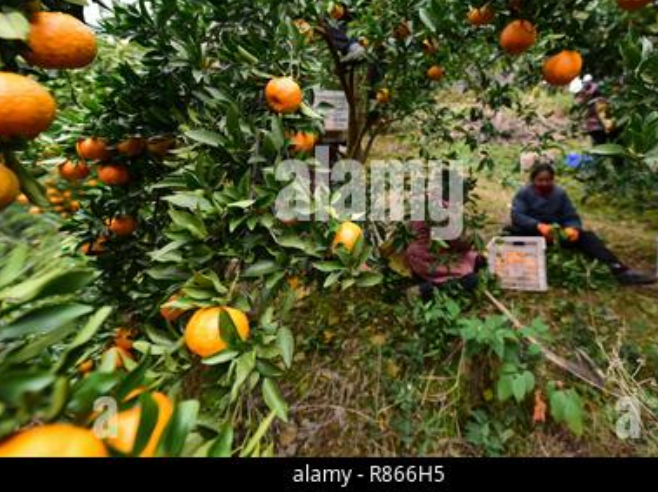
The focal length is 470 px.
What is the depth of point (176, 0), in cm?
155.7
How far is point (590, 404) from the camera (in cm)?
217.1
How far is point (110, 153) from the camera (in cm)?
180.6
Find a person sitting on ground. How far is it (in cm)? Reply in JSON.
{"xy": [563, 212], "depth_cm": 359.0}
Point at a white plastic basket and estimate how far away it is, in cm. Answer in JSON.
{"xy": [519, 261], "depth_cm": 299.1}
